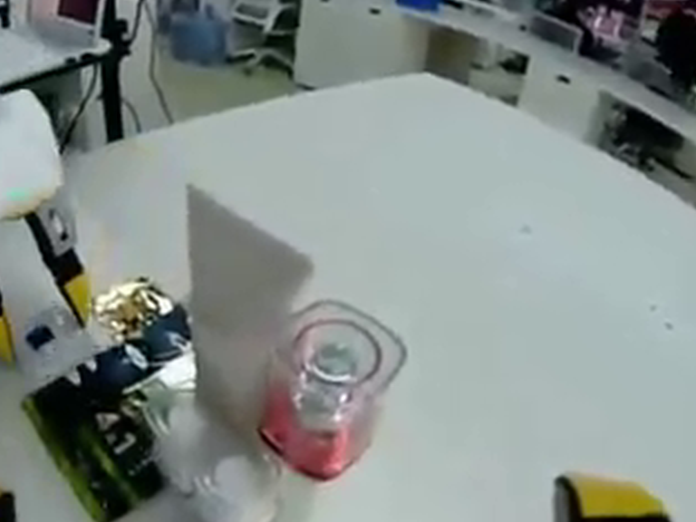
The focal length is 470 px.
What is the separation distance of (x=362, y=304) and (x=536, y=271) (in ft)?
0.730

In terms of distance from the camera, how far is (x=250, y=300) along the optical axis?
0.519 ft

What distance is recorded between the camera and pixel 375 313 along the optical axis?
1.309 ft

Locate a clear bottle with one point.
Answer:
(221, 498)

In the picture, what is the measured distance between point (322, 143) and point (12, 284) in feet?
1.477

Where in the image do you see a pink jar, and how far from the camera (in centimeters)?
[329,398], 14.1 centimeters

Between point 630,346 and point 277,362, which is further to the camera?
point 630,346

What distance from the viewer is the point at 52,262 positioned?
288mm

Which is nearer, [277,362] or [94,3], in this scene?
[277,362]

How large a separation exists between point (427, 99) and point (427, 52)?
2.112m

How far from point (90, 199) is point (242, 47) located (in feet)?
10.644

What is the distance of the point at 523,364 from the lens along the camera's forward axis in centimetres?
38.1

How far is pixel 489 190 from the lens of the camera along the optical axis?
2.094 ft

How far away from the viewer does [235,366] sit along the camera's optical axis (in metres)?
0.176

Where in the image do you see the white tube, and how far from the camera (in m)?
[244,297], 0.159 m

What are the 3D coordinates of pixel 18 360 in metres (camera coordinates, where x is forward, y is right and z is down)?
(0.283, -0.245, 0.074)

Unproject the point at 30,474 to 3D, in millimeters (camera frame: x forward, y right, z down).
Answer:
(220, -194, 133)

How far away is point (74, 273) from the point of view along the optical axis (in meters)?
0.299

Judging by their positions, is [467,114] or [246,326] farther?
[467,114]

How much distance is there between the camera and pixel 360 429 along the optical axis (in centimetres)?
15.4
